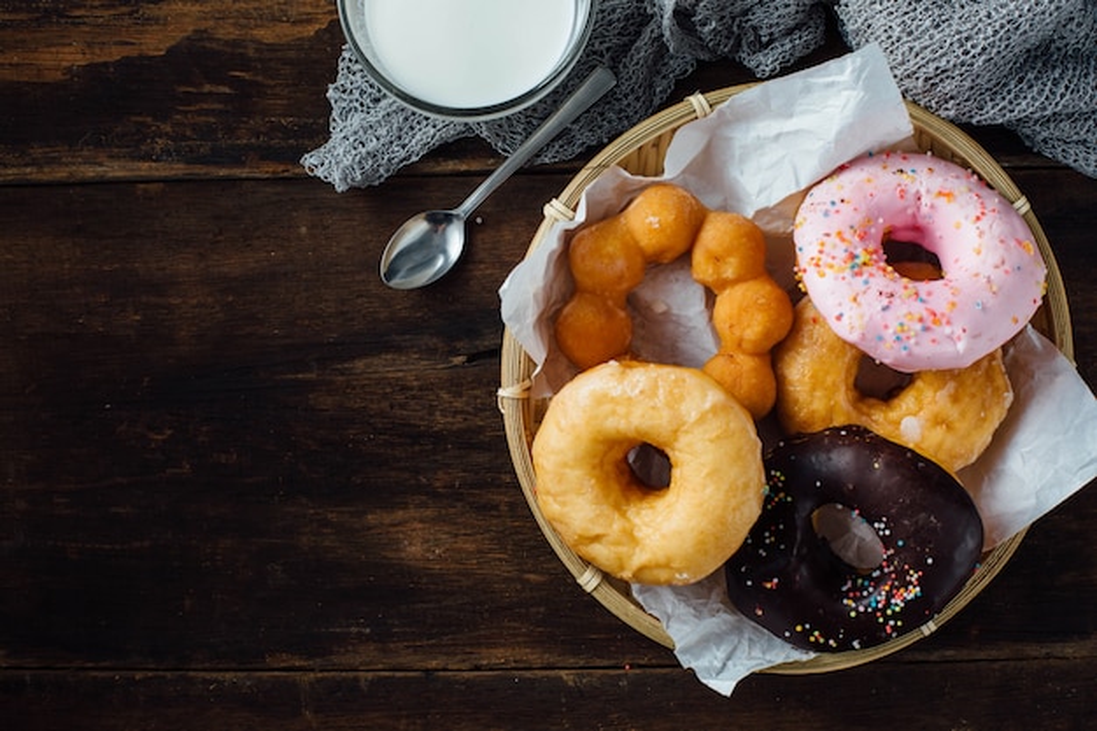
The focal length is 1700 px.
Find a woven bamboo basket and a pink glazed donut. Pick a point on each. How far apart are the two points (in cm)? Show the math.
Woven bamboo basket: pixel (647, 163), depth ~ 63.5 cm
Pink glazed donut: pixel (940, 228), depth ~ 60.0 cm
Offset in the image plane ~ 10.4 cm
Depth offset = 63.5 - 60.0 = 3.5 cm
Total distance = sqrt(offset in the image plane**2 + depth offset**2) = sqrt(10.4**2 + 3.5**2) = 11.0 cm
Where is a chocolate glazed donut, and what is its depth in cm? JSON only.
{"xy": [829, 582], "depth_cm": 60.9}
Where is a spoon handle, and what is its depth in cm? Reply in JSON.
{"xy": [544, 134], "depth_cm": 63.5}
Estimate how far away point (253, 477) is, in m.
0.675
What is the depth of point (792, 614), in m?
0.602
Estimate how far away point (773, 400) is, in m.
0.617
